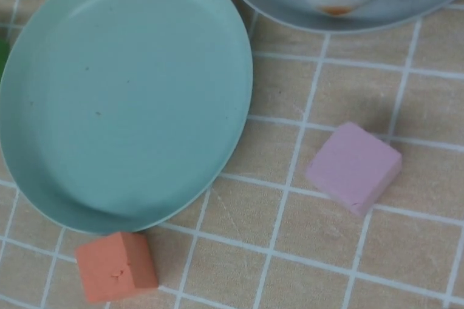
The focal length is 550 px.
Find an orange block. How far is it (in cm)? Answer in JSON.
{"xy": [112, 258], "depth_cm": 33.2}
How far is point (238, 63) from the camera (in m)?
0.346
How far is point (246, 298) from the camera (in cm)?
33.3
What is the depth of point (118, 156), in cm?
37.7
